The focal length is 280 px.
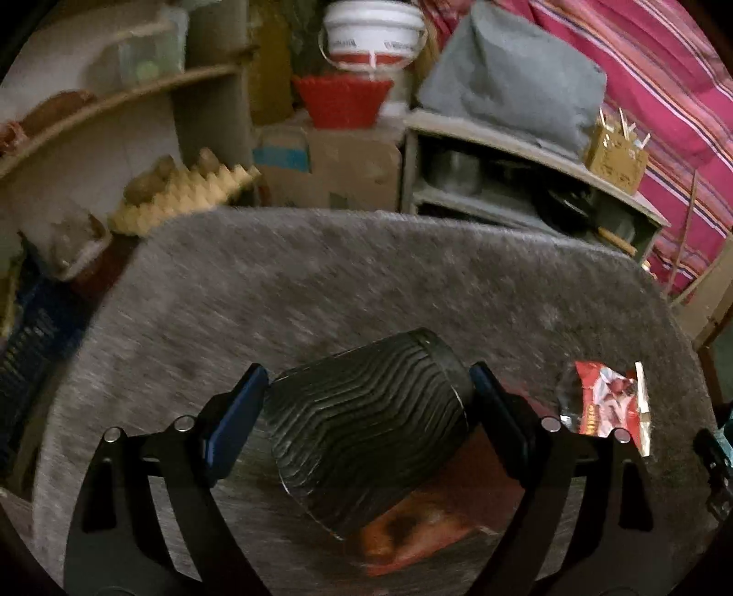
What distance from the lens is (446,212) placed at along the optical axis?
74.6 centimetres

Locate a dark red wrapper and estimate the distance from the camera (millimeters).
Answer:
(426, 518), 109 millimeters

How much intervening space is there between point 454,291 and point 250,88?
2.016 feet

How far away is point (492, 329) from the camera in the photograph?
0.21 metres

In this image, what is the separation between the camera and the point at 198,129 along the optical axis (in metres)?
0.53

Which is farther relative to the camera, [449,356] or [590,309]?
[590,309]

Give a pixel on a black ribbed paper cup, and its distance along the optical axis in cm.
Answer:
[367,427], 9.4 cm

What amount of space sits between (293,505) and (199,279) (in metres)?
0.20

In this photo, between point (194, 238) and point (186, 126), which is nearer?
point (194, 238)

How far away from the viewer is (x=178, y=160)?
604 mm

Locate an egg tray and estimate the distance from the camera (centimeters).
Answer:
(183, 193), 49.9 centimeters

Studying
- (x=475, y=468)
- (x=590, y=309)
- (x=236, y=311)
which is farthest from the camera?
(x=590, y=309)

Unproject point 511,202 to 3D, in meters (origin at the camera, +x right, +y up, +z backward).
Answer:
(0.425, 0.266, -0.723)

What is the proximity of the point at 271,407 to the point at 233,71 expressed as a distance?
0.65 meters

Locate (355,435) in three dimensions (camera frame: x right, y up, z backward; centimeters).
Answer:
(-0.4, -5.1, -9.3)

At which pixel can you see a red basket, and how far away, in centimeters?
(341, 101), 50.9 centimeters

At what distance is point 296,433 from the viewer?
0.09 m

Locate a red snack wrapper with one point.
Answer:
[605,404]

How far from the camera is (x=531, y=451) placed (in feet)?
0.20

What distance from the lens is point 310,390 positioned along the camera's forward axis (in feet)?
0.34

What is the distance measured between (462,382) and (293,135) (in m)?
0.60

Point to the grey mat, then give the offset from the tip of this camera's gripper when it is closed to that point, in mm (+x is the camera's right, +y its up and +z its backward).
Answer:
(321,284), offset (-37, 42, -101)

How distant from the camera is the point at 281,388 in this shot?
107 mm
